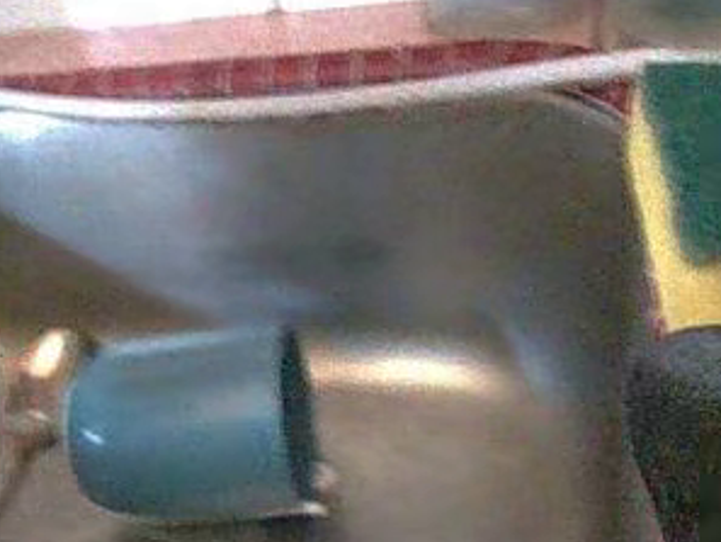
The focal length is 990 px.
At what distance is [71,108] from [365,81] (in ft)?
0.423

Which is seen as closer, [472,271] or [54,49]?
[472,271]

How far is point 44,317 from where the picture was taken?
0.490m

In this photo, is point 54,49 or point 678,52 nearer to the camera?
point 678,52

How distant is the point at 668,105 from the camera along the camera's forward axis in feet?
0.859

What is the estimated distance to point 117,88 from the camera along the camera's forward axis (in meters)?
0.424

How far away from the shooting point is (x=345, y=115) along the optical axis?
38.7 cm

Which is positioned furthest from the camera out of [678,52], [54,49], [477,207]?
[54,49]

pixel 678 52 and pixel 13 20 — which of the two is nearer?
pixel 678 52

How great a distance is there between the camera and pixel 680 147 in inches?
9.67

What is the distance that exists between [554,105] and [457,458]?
0.151 meters

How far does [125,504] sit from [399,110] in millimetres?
187

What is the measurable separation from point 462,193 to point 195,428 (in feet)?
0.455

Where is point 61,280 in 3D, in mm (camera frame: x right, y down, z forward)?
(-150, 5, 480)

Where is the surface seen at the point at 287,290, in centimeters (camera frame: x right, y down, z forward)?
(-3.4, 0.9, 45.3)

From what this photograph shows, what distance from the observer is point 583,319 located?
37.7 centimetres

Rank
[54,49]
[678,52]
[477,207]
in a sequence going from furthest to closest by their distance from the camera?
[54,49] → [477,207] → [678,52]

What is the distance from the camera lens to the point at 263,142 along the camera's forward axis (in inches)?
16.04

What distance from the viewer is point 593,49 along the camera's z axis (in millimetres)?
367

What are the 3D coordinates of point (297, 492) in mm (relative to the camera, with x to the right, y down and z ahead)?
(-25, 85, 376)

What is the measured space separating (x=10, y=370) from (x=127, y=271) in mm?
87

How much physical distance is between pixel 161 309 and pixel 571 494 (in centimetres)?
21.5

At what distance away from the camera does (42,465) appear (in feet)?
1.490
